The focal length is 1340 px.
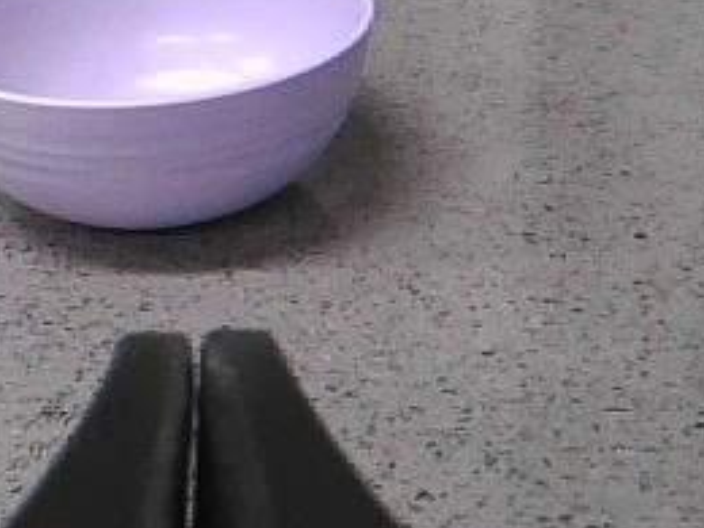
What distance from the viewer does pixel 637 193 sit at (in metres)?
0.403

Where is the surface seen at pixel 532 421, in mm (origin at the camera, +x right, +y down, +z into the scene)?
(39, 34, 311)

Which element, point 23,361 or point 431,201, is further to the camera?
point 431,201

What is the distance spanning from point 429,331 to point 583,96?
156mm

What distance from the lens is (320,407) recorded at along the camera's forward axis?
31.5cm

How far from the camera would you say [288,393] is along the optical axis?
0.105m

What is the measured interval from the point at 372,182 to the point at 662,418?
12.6cm

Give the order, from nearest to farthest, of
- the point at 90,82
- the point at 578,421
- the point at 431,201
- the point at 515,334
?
the point at 578,421 < the point at 515,334 < the point at 431,201 < the point at 90,82

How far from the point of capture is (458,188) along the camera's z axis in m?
0.407

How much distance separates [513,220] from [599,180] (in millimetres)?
37

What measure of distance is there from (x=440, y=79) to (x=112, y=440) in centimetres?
39.2

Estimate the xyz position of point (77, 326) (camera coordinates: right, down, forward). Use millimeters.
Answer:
(-70, 16, 342)

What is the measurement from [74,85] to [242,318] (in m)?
0.124

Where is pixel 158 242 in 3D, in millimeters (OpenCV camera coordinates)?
(-54, -6, 378)

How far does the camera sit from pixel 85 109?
1.054 feet

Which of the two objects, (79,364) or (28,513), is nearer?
(28,513)

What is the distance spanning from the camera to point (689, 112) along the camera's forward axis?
17.76 inches

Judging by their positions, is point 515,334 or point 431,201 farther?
point 431,201

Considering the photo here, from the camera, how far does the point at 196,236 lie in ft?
1.248

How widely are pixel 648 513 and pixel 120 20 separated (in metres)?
0.237

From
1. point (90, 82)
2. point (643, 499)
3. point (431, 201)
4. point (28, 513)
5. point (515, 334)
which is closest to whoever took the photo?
point (28, 513)

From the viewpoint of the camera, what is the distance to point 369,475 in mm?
295

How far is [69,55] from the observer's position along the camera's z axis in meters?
0.427
